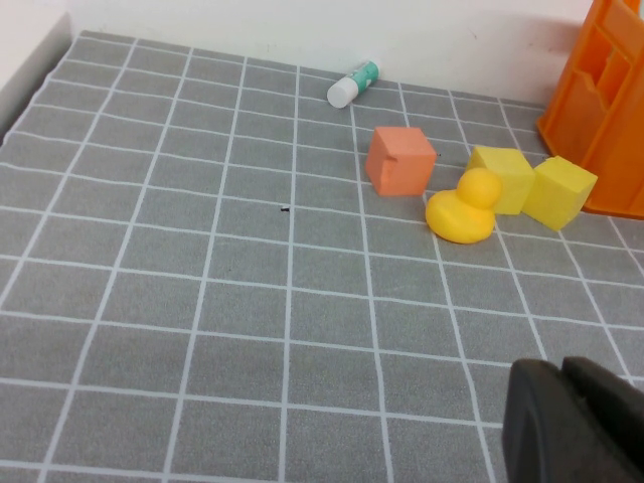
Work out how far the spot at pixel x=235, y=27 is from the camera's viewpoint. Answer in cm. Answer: 57.2 cm
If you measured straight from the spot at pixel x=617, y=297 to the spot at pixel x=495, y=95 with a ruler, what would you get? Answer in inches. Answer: 10.9 in
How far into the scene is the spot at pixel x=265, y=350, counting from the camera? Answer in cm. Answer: 32.7 cm
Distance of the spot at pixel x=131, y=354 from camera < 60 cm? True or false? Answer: true
